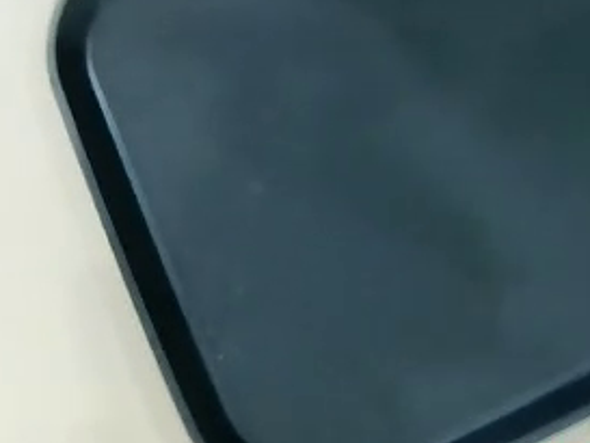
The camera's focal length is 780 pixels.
* **depth of the surface at (550, 178):** 0.291 meters
* **the surface at (491, 173) z distance from camera:** 0.295 meters
* **depth of the surface at (59, 33):** 0.324 meters
